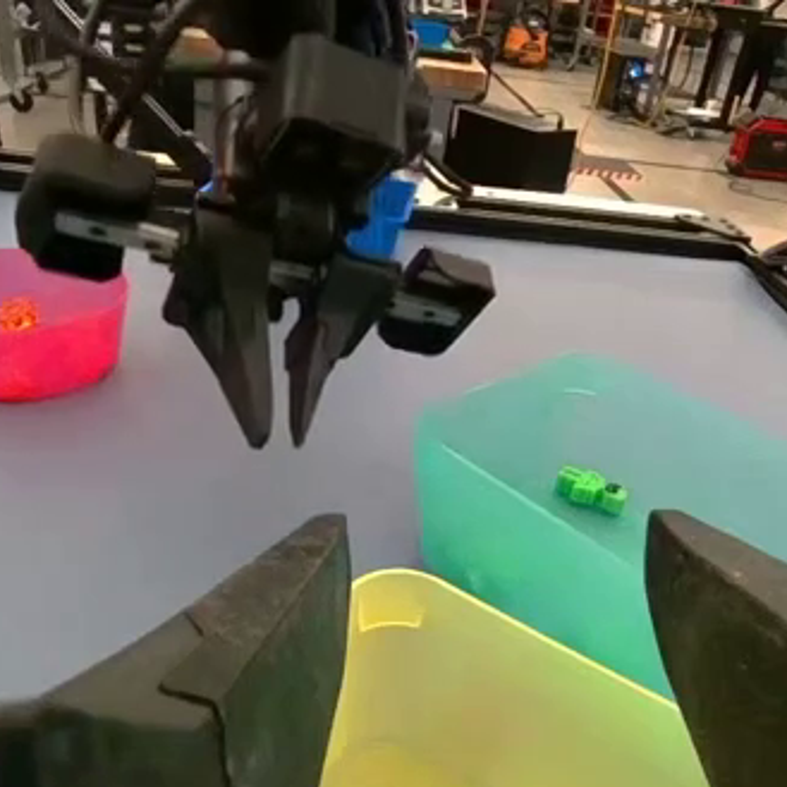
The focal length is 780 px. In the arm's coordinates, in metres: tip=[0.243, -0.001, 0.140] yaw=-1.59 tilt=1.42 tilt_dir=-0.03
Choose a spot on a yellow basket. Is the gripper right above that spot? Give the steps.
Yellow basket: at (501, 745)
Going straight down, the gripper lands: below the picture
Gap right in the picture ≈ 0.029 m
Gap up in the picture ≈ 0.071 m
Picture right, in the arm's axes = (cos(yaw), sin(yaw)) = (cos(-1.59), sin(-1.59)) = (-0.019, -1.000)
Picture up, in the arm's axes = (-sin(yaw), cos(yaw)) = (1.000, -0.019)
Move = gap right × picture right + gap up × picture up = 0.029 × (-0.019, -1.000) + 0.071 × (1.000, -0.019) = (0.070, -0.030) m
Target = tip + move = (0.243, -0.001) + (0.070, -0.030) = (0.313, -0.031) m
Distance to move = √(0.070² + (-0.030)²) = 0.076 m
Lined up (within 0.02 m)? 0.076 ≥ 0.02, so no
